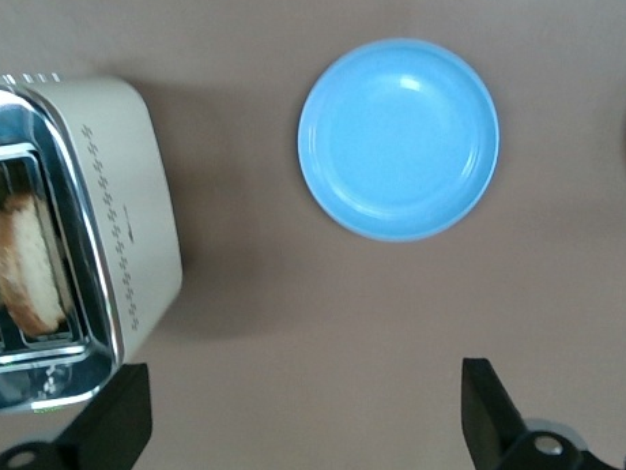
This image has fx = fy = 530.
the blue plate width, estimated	20.4 centimeters
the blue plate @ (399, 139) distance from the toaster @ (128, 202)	26.3 centimeters
